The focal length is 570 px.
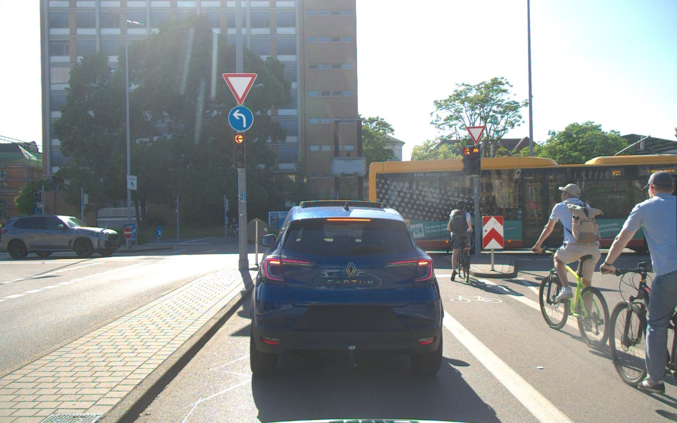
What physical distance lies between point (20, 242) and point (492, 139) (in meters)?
56.4

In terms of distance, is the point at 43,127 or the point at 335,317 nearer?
the point at 335,317

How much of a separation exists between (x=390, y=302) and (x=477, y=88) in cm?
6857

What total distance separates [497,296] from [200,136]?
141ft

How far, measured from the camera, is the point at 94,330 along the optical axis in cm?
727

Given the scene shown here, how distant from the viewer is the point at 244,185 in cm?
5447

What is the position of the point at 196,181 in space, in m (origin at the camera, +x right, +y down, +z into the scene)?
(-13.11, -2.28, 50.54)

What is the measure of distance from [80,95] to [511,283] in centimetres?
4839

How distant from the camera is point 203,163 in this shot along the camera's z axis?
5259cm

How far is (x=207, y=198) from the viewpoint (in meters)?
50.9

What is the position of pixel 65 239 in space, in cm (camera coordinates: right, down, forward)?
(-1171, 128, 2395)

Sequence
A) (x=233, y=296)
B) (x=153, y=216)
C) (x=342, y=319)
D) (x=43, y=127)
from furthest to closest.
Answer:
(x=43, y=127) → (x=153, y=216) → (x=233, y=296) → (x=342, y=319)

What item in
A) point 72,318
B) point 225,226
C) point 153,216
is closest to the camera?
point 72,318

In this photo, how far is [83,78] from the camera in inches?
1976

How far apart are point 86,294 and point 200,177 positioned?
4108cm

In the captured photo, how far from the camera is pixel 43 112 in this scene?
77.5 metres

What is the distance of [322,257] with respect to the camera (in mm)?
4850

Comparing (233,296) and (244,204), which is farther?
(244,204)

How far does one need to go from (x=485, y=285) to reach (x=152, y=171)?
41.5 m

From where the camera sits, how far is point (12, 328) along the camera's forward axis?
25.4 feet

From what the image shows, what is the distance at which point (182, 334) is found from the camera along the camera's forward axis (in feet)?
21.4

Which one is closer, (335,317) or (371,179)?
(335,317)

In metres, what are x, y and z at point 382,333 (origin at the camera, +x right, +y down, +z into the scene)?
(0.33, 1.02, 4.86)
